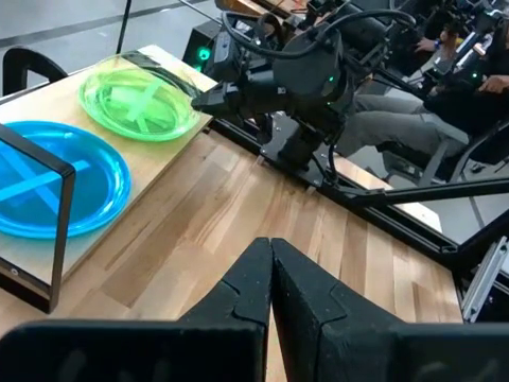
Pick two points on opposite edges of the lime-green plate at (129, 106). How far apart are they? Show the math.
Physical span ≈ 16.3 cm
Opposite edges: (85, 78), (188, 130)
Span in the image = sqrt((188 - 85)^2 + (130 - 78)^2) = 115 px
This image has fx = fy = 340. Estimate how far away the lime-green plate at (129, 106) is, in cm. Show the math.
Depth = focal length * physical span / span in the image = 340 * 16.3 / 115 = 48.2 cm
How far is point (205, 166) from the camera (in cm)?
56.1
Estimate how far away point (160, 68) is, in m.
0.68
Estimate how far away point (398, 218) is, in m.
0.67
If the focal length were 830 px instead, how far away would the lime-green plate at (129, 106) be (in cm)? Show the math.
Depth = focal length * physical span / span in the image = 830 * 16.3 / 115 = 117.6 cm
